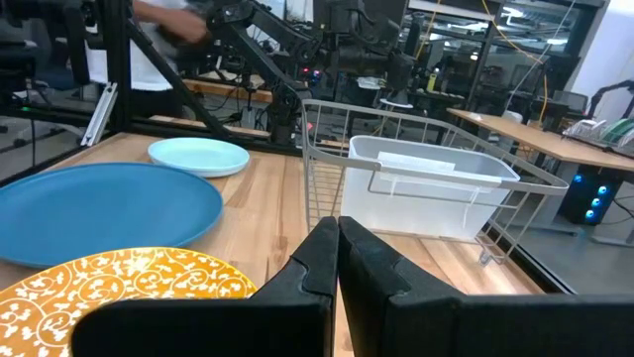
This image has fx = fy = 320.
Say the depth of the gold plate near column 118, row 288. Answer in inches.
around 10.9 inches
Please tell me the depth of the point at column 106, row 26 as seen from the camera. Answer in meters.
around 0.625 meters
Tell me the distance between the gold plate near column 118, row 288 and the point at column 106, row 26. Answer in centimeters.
around 57.8 centimeters
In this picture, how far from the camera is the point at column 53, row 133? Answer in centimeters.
around 70.1 centimeters
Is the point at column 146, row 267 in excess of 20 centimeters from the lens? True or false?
true
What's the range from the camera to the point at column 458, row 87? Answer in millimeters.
around 4397 millimeters
